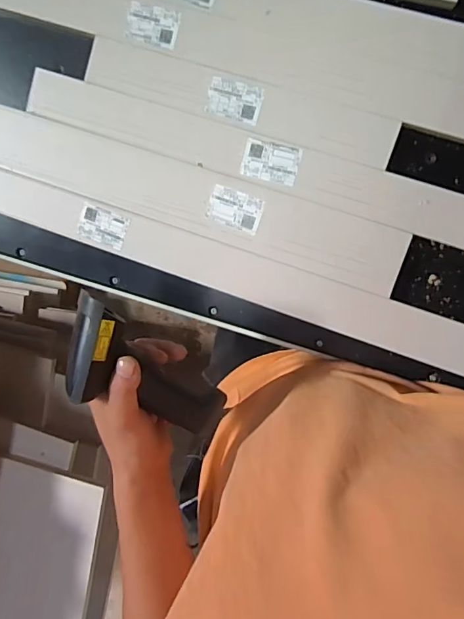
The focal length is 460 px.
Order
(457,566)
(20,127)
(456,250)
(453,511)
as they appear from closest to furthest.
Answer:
(457,566)
(453,511)
(456,250)
(20,127)

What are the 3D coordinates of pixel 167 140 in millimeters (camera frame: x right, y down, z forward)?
(-70, -184, 494)

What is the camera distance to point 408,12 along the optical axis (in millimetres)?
424

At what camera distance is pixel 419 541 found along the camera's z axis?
0.25 metres

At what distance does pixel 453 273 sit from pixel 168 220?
308 mm

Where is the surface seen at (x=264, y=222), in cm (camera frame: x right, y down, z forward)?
(3.4, -9.4, 49.3)

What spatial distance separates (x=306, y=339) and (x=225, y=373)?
19.1 centimetres

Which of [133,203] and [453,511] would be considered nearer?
[453,511]

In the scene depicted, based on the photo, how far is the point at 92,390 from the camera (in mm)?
384

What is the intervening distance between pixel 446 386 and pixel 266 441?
20.7 cm

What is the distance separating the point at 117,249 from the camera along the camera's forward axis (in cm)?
53.0

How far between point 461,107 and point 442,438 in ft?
1.05

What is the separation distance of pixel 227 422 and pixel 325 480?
0.23 metres

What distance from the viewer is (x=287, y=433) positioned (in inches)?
16.47

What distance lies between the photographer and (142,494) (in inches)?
17.02

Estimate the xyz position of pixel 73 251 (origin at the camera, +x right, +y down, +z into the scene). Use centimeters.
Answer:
(-19.5, -7.2, 56.7)

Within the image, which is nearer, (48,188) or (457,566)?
(457,566)

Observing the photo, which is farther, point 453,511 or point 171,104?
point 171,104

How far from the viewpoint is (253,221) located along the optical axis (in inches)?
19.46

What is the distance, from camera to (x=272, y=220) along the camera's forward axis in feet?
1.61

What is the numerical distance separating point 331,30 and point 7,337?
876 mm

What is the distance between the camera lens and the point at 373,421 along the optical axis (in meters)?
0.40

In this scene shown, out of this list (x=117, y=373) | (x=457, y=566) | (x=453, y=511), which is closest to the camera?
(x=457, y=566)
